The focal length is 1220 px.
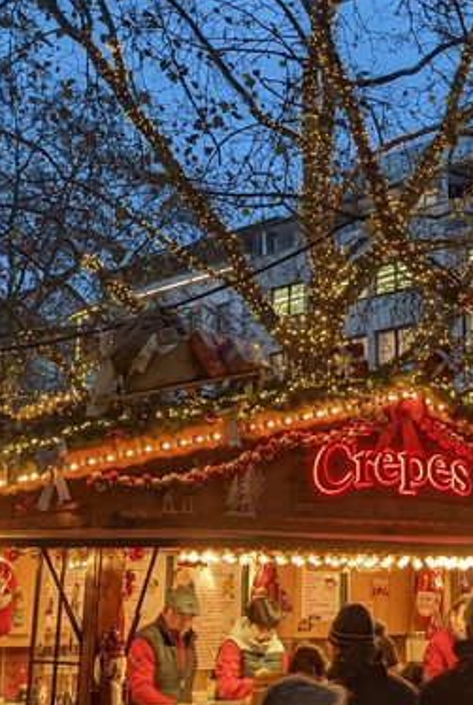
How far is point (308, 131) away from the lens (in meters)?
16.0

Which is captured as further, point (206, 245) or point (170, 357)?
point (206, 245)

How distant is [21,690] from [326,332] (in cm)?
684

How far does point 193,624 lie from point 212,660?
39cm

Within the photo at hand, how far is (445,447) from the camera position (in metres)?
10.2

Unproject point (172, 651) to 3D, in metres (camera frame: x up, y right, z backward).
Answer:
(-2.38, -0.51, -9.77)

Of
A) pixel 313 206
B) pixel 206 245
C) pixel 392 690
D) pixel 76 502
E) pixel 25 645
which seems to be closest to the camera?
pixel 392 690

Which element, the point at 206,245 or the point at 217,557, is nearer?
the point at 217,557

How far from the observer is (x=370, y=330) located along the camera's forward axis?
37.7 meters

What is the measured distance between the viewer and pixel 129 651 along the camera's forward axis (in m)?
8.79

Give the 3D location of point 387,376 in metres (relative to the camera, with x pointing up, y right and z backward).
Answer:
(-0.18, 1.19, -9.71)

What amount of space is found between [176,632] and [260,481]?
1.62 meters

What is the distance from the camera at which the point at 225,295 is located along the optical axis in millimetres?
48250

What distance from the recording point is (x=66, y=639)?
31.7 feet

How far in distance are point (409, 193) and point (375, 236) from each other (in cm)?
70

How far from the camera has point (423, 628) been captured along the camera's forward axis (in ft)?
39.2

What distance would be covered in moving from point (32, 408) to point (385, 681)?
29.9ft

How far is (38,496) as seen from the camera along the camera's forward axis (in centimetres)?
901

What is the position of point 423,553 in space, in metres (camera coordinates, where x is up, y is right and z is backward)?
(-1.61, 1.49, -9.92)

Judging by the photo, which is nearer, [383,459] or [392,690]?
[392,690]

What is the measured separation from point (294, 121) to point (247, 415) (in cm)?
813

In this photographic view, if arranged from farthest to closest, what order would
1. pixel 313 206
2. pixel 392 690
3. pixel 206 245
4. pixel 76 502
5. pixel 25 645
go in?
1. pixel 206 245
2. pixel 313 206
3. pixel 25 645
4. pixel 76 502
5. pixel 392 690

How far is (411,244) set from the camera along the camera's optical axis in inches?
600
